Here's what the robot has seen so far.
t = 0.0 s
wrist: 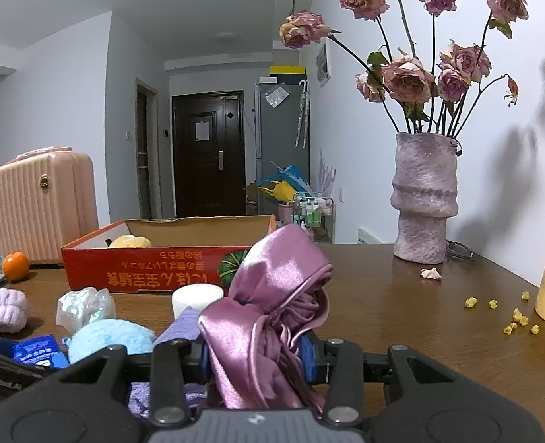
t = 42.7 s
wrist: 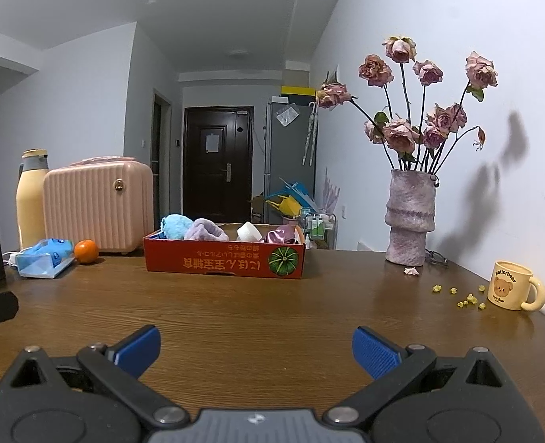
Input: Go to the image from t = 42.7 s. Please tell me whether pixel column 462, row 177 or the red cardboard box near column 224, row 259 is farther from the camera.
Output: Pixel column 462, row 177.
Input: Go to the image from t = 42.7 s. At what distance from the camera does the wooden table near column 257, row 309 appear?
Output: 42.8 centimetres.
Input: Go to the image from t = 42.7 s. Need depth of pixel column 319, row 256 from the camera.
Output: 74.0 centimetres.
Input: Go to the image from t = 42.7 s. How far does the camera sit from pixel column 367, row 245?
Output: 158.6 centimetres.
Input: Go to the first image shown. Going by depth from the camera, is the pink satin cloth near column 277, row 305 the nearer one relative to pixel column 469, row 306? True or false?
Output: True.
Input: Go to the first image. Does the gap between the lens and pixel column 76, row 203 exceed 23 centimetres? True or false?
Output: True.
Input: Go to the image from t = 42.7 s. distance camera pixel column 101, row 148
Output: 260.3 centimetres.
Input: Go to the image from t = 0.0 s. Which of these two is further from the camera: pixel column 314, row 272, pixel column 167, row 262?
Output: Pixel column 167, row 262.
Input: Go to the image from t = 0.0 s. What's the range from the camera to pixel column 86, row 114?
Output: 232.5 centimetres.
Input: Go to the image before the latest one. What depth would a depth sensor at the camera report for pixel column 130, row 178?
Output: 308.5 centimetres.
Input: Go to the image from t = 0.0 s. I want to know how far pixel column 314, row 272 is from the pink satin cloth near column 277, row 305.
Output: 2.1 centimetres.
